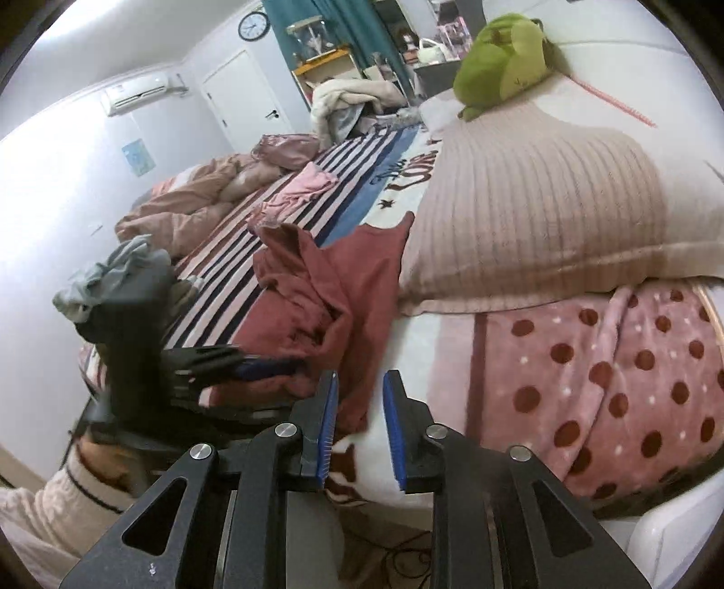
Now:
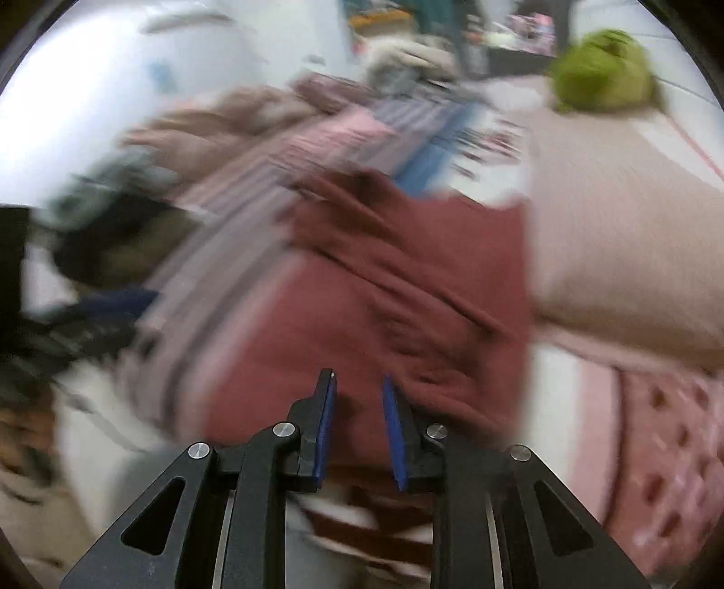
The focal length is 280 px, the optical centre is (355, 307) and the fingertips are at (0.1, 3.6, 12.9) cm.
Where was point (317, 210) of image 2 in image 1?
[269, 260]
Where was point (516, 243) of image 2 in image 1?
[400, 249]
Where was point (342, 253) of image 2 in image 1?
[279, 287]
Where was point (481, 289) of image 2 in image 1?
[360, 289]
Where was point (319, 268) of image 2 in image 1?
[270, 302]
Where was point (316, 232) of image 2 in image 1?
[268, 275]
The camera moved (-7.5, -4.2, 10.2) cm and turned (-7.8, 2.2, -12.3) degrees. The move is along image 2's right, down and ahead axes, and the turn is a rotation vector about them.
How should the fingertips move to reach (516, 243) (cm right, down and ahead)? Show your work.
Same point in image 1: (400, 249)
Lens distortion: too large to triangulate
Depth by eye ≈ 17.9 cm
Right of the camera ≈ 12.0 cm
Down from the camera ≈ -4.8 cm
Offset = (right, down, depth) − fingertips = (12.0, -4.8, 17.9) − (0.1, 3.6, 12.9) = (11.9, -8.4, 5.0) cm
Between the fingers? no
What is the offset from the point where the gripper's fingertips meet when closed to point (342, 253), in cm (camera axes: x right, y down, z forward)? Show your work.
Same point in image 1: (279, 287)
Lens distortion: small
Without the rotation = (279, 287) rotated by (7.8, -2.2, 12.3) degrees = (276, 230)
Parallax in x = 276 − 342 = -66 px
Pixels from centre = 276 − 355 = -79 px
Depth = (focal length × move right − pixels from centre × move ahead) ÷ parallax = (280 × (-7.5) − (-79) × 10.2) ÷ (-66) = (-2100 − (-805.8)) ÷ (-66) = -1294.2 ÷ (-66) = 19.6 cm
Right of the camera = (x − centre x) × depth ÷ focal length = (342 − 355) × 19.6 ÷ 280 = -0.9 cm
Down from the camera = (y − centre y) × depth ÷ focal length = (253 − 307) × 19.6 ÷ 280 = -3.8 cm
Offset = (right, down, depth) − fingertips = (-0.9, -3.8, 19.6) − (0.1, 3.6, 12.9) = (-1.0, -7.4, 6.7) cm
Between the fingers? no
